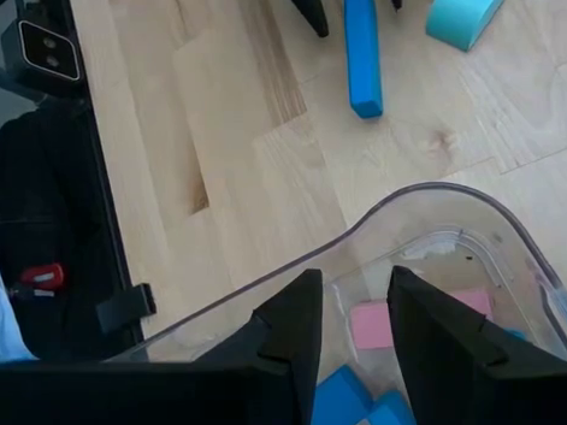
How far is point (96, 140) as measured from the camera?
0.36 m

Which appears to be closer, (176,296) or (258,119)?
(258,119)

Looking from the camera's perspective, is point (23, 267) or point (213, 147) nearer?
point (213, 147)

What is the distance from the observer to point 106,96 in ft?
1.17

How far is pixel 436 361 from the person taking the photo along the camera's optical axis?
0.232ft

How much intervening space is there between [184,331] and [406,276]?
0.782ft

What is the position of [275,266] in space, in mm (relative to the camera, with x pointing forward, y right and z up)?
(268, -5, -37)

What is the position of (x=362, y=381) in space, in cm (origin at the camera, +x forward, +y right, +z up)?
(23.3, 4.9, -10.2)

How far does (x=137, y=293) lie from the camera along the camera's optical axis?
31.6 centimetres

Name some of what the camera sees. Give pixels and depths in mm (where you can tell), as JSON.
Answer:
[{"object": "clear bin", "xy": [466, 230]}, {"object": "pink block", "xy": [371, 323], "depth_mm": 217}]

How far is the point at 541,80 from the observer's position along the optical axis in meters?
0.20

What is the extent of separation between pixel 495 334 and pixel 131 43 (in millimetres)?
367

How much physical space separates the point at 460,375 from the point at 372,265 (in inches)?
6.94

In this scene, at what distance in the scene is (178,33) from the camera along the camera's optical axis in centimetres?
32.4

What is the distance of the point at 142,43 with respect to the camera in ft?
1.12

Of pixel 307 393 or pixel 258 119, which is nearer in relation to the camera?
pixel 307 393

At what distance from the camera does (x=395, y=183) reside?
0.765 ft

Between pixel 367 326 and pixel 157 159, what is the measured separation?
21.2 cm
